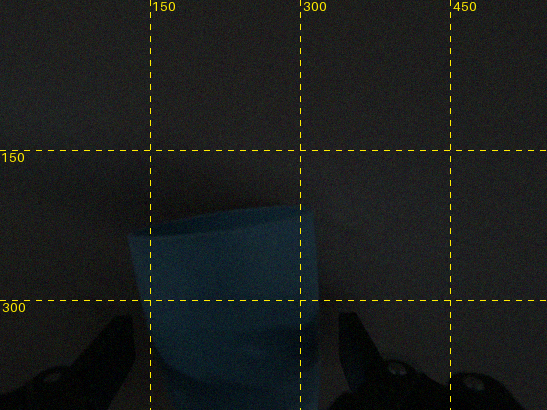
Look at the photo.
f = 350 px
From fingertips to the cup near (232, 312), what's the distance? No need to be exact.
5 centimetres

